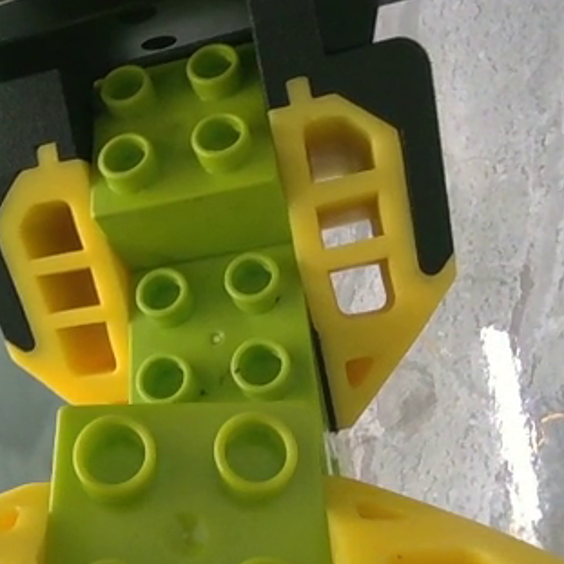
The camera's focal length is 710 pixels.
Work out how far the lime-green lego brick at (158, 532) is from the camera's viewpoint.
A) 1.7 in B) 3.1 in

B

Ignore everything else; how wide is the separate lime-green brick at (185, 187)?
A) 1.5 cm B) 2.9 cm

B

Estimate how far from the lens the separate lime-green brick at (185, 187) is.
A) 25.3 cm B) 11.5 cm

B

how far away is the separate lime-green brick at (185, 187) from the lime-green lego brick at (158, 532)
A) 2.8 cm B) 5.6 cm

B

